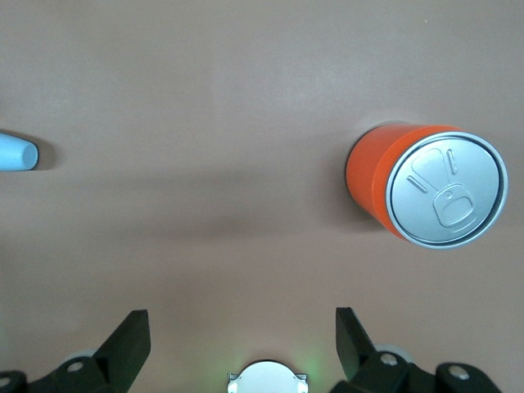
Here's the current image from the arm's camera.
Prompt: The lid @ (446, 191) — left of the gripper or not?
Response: No

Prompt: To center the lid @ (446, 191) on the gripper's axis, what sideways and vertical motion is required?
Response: 26.4 centimeters to the right and 3.6 centimeters up

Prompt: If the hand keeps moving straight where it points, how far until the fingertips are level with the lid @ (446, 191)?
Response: 27.1 centimeters

